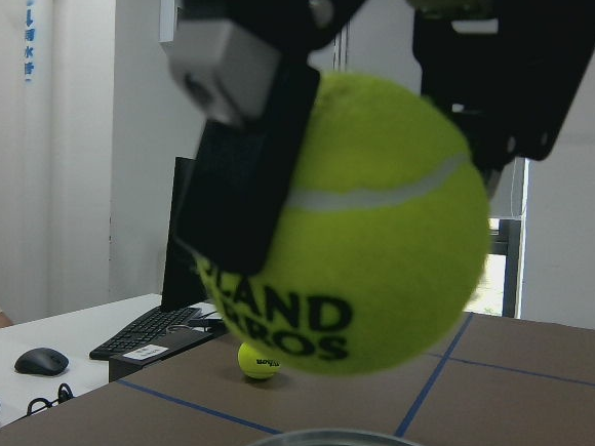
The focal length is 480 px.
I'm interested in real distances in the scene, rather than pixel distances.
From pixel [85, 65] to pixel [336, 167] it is 248.3 centimeters.
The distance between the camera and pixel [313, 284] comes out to 9.1 centimeters.
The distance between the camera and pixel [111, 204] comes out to 221.2 centimeters.
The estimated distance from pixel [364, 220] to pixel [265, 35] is 3.8 centimeters.
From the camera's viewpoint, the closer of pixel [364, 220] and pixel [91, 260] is pixel [364, 220].
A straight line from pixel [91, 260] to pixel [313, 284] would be 240.0 centimeters long.
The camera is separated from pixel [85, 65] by 223.5 centimeters.
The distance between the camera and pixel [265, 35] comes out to 7.7 centimeters.
